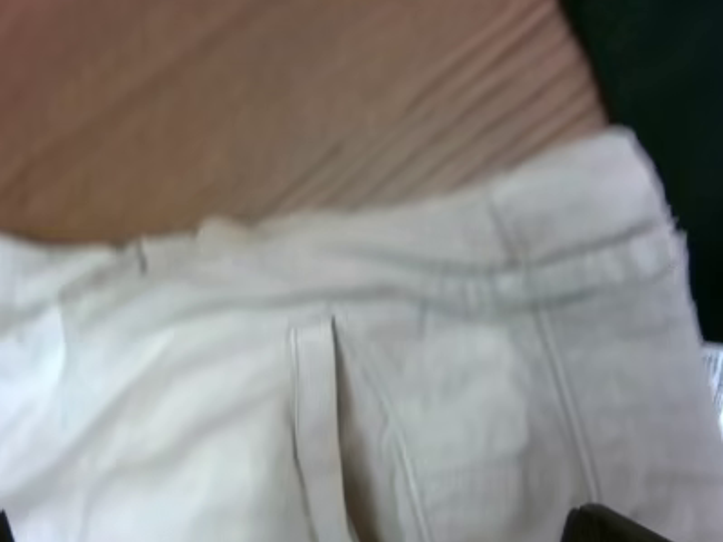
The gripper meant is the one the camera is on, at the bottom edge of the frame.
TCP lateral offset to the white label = 6.0 inches to the right
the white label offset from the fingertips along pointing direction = 4.2 inches
